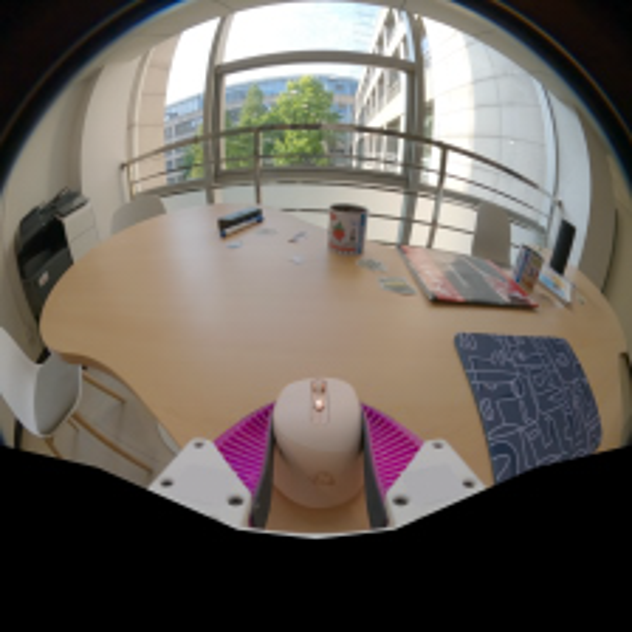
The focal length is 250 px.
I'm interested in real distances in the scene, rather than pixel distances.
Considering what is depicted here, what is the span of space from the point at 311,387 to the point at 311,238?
44.2 cm

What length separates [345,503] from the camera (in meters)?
0.138

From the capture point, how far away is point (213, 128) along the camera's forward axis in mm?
1356

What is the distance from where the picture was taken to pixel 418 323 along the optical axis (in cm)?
30.3

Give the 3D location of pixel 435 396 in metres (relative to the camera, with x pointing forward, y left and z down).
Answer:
(0.214, -0.118, 0.080)

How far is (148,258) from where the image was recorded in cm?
46.1

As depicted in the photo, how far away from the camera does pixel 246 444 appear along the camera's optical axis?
0.318ft

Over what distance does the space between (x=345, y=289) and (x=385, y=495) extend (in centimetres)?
31.2

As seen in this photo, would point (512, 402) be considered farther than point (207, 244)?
No

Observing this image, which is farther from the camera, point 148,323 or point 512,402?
point 148,323

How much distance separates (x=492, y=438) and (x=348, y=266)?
344 mm

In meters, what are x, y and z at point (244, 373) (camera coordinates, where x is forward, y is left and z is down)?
(0.233, 0.072, 0.058)

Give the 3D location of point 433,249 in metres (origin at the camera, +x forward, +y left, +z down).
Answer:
(0.504, -0.265, -0.149)

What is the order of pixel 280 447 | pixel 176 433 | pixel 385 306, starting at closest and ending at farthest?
pixel 280 447, pixel 176 433, pixel 385 306

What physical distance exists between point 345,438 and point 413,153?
1851 millimetres

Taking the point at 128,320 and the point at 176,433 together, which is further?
the point at 128,320

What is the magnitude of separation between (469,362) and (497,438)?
0.102m

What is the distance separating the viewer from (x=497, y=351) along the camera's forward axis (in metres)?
0.256

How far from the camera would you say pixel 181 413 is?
189 millimetres

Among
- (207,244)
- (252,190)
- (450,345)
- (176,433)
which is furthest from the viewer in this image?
(252,190)

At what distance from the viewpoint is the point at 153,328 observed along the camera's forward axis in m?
0.277

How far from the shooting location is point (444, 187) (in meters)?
1.493

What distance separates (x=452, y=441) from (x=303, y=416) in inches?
6.00
